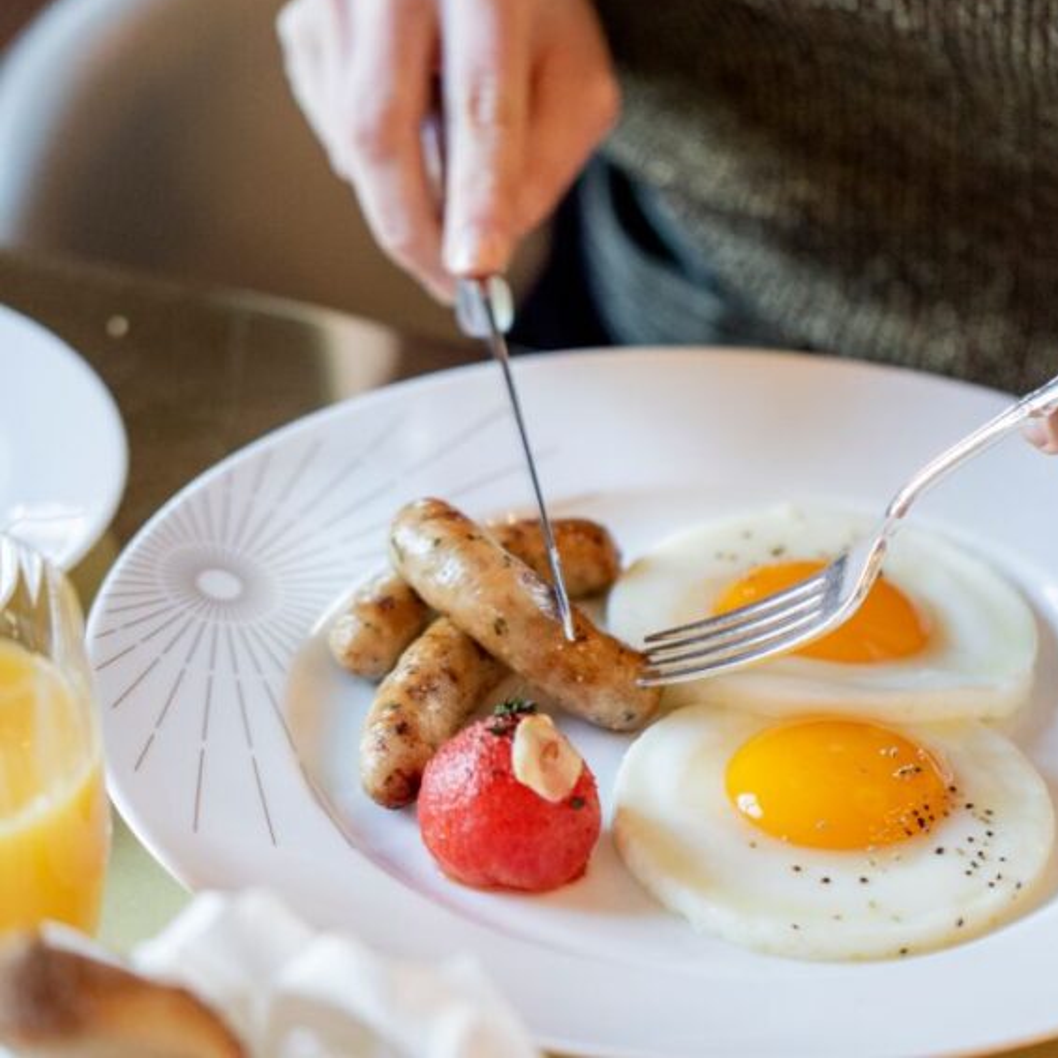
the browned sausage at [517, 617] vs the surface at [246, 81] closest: browned sausage at [517, 617]
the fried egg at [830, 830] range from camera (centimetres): 59
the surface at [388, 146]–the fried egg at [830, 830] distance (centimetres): 23
